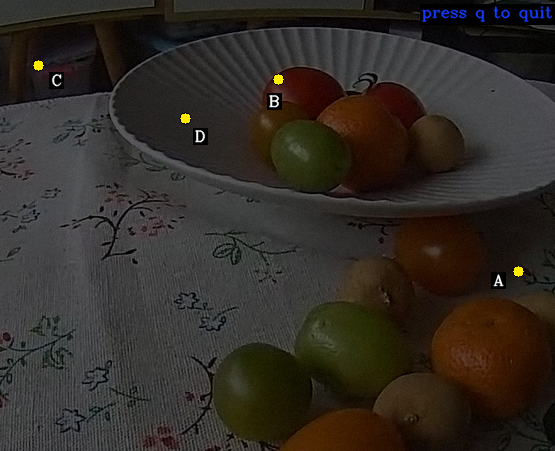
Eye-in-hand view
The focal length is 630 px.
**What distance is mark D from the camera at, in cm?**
Around 27.5cm.

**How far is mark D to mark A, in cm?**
Straight line: 15.3cm.

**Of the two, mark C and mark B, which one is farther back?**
I'd go with mark C.

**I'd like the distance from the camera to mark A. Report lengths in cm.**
Somewhere near 22.8cm.

